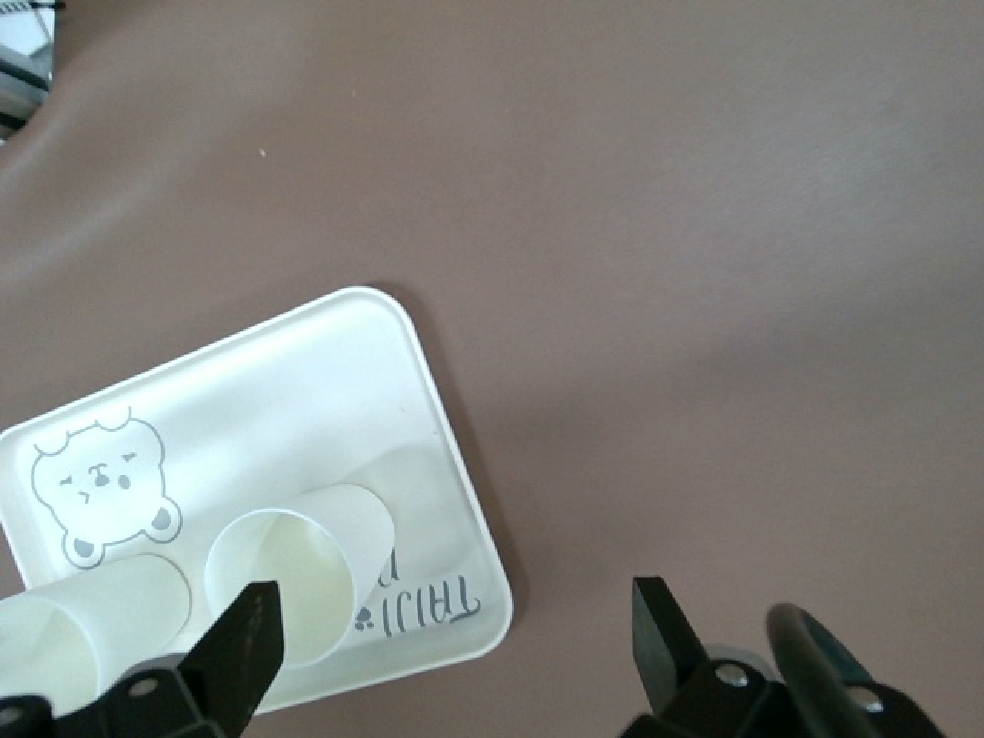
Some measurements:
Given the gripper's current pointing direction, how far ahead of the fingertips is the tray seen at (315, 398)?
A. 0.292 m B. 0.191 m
B.
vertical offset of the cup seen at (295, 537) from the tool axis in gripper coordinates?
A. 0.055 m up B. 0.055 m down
B.
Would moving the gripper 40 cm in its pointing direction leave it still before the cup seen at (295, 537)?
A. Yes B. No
B.
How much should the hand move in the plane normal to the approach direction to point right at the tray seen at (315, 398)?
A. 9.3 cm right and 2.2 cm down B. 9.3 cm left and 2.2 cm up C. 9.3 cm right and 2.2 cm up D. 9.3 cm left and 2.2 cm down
B.
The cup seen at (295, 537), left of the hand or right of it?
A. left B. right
A.
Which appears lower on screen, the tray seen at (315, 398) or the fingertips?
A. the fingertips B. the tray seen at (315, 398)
A.
